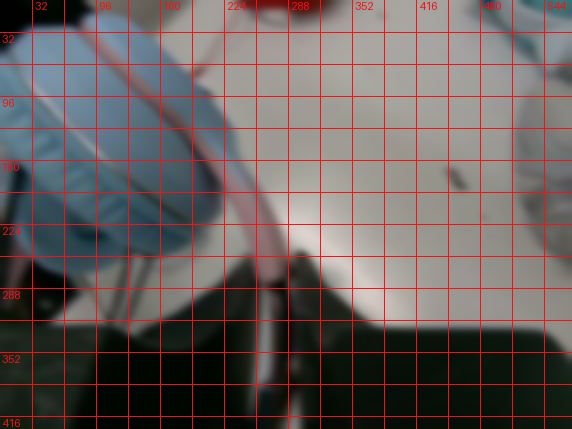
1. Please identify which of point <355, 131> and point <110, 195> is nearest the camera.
Point <110, 195>
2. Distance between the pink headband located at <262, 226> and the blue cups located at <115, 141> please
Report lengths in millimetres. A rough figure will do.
Roughly 46 millimetres
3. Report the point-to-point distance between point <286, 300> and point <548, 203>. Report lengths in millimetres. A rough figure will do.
Roughly 289 millimetres
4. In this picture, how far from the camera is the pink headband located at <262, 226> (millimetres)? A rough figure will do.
Roughly 114 millimetres
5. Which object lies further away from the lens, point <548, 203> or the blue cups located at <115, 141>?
Point <548, 203>
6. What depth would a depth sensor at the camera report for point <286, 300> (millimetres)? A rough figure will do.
Roughly 115 millimetres
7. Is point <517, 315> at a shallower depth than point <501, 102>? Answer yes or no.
Yes
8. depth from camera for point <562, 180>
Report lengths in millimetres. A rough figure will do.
Roughly 301 millimetres
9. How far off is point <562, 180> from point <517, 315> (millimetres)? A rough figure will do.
Roughly 123 millimetres
